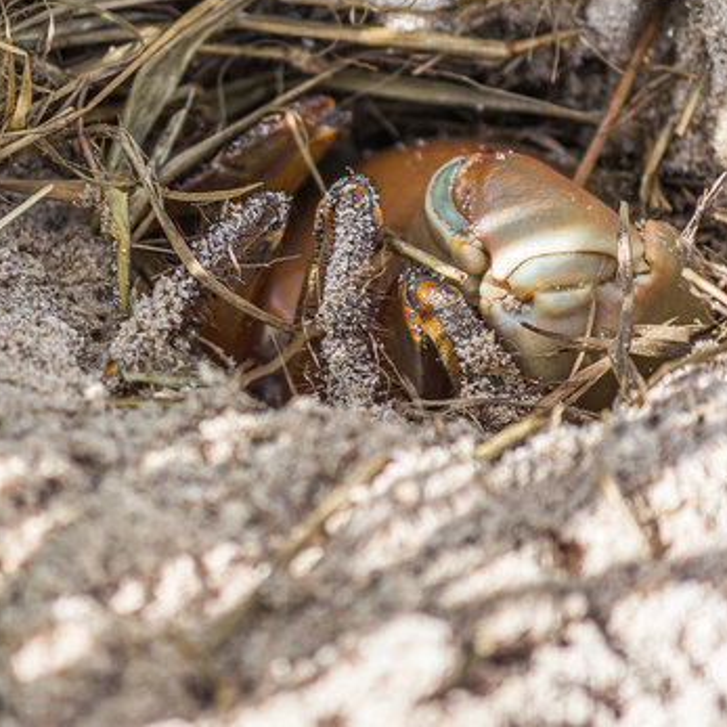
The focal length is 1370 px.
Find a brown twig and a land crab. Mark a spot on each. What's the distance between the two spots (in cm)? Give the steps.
Brown twig: pixel (621, 93), depth ~ 27.7 cm
Land crab: pixel (401, 302), depth ~ 24.5 cm
Difference across the image ~ 6.5 cm
Depth difference = 27.7 - 24.5 = 3.2 cm
Straight-line distance = sqrt(difference across the image**2 + depth difference**2) = sqrt(6.5**2 + 3.2**2) = 7.2 cm
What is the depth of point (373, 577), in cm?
18.5
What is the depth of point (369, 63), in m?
0.287
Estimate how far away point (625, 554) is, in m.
0.187
